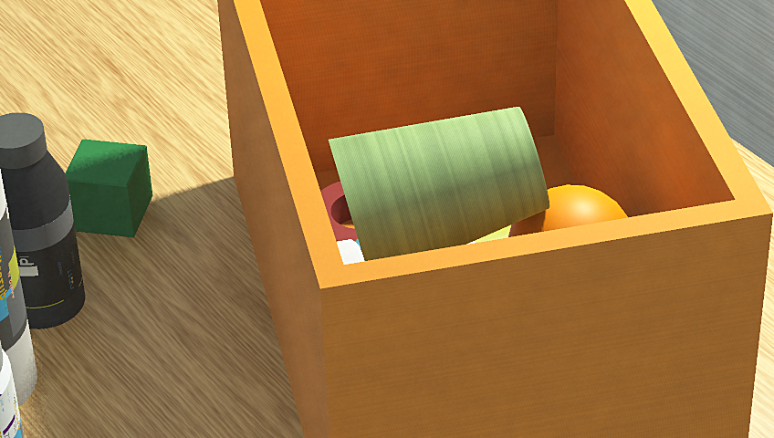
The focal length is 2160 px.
Is the surface at (454, 252) further away from the camera than the block at (109, 187)? Format: JSON Answer: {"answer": false}
Give me the range from the camera to the bottle at (40, 223). In cm, please. A rough figure will do. Format: JSON Answer: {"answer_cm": 110}
What's the z-distance of the cup at (440, 182) from the camera, in cm? A rough figure will do. Format: JSON Answer: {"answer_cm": 96}
Less than 200 centimetres from the camera: is that where the surface at (611, 273) is? Format: JSON Answer: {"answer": true}
How far does the surface at (339, 132) lie from the point of view of this shot, in cm? A rough figure will do. Format: JSON Answer: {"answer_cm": 122}
Give me the direct distance from the bottle at (40, 223) to the block at (109, 187). In cm, please. A rough figure will do. Format: JSON Answer: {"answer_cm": 8}
